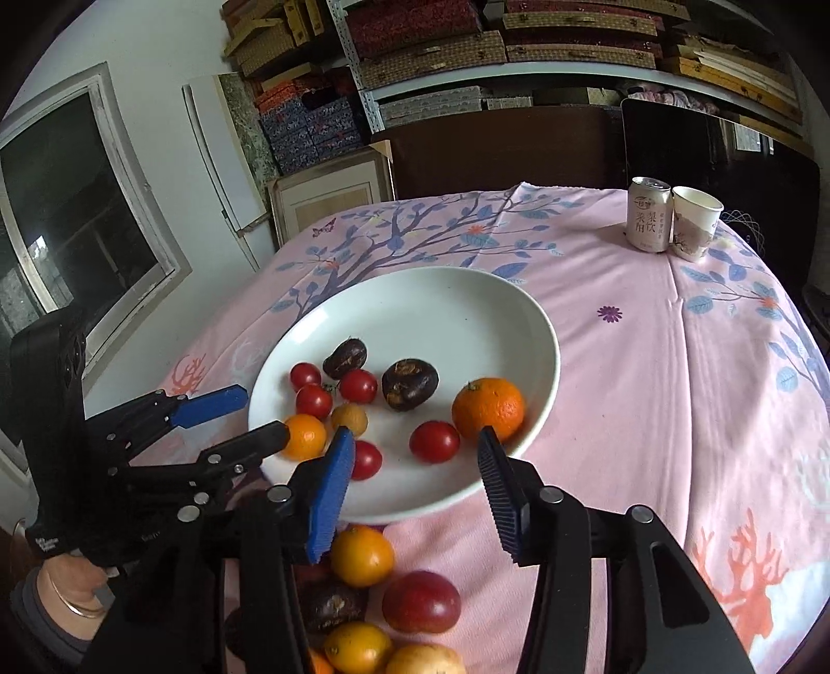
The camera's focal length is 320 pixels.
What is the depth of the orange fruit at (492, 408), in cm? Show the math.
Actual span ≈ 4.5 cm
Edges: (452, 408), (524, 409)
Span in the image = √((524 − 452)² + (409 − 408)²) = 72 px
Depth = focal length × actual span / span in the image = 320 × 4.5 / 72 = 20.0 cm
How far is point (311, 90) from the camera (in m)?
1.08
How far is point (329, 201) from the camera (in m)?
1.23
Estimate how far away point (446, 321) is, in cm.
30.5
